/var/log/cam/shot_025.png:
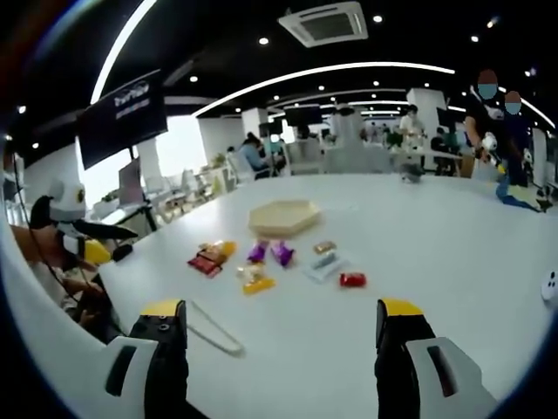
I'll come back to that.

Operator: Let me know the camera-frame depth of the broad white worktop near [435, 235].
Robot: approximately 31.6 cm
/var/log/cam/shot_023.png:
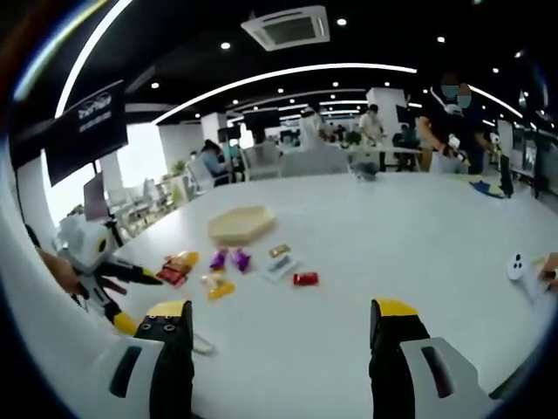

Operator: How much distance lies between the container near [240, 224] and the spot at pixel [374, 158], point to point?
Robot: approximately 267.7 cm
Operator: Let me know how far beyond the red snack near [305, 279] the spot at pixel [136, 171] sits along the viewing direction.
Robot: approximately 345.0 cm
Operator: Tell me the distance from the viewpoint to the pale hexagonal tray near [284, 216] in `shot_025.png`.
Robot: approximately 55.5 cm
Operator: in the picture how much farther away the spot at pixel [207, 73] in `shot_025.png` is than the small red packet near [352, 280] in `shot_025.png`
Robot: approximately 260.5 cm
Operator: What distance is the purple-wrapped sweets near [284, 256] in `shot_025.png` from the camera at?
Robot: approximately 34.2 cm
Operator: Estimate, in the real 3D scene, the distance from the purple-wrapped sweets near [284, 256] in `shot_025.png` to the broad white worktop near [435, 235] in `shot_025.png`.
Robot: approximately 35.0 cm
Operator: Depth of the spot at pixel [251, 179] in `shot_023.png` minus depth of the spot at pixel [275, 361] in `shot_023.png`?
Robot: approximately 215.7 cm
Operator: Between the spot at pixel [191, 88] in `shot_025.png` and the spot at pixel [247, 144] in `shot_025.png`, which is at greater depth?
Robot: the spot at pixel [191, 88] in `shot_025.png`
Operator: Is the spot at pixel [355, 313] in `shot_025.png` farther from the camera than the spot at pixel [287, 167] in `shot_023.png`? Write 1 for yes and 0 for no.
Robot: 0
